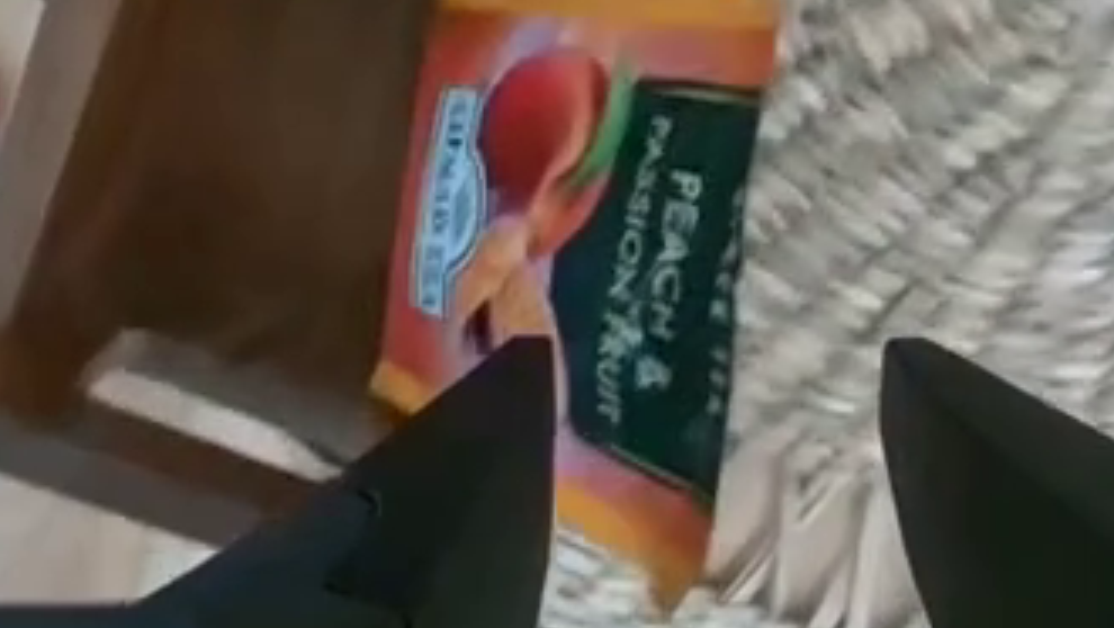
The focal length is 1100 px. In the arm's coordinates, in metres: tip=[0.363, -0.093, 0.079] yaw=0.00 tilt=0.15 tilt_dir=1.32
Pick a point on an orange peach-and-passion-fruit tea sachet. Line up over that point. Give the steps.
Orange peach-and-passion-fruit tea sachet: pixel (592, 82)
Where the gripper would land: (655, 185)
Offset right in the picture ≈ -0.013 m
Offset up in the picture ≈ 0.027 m
Picture right, in the arm's axes = (cos(yaw), sin(yaw)) = (cos(0.00), sin(0.00)) = (1.000, 0.000)
Picture up, in the arm's axes = (-sin(yaw), cos(yaw)) = (0.000, 1.000)
Move = offset right × picture right + offset up × picture up = -0.013 × (1.000, 0.000) + 0.027 × (0.000, 1.000) = (-0.013, 0.027) m
Target = tip + move = (0.363, -0.093) + (-0.013, 0.027) = (0.350, -0.066) m
Distance to move = √((-0.013)² + 0.027²) = 0.030 m
Lined up to begin with (within 0.02 m)? 0.030 ≥ 0.02, so no
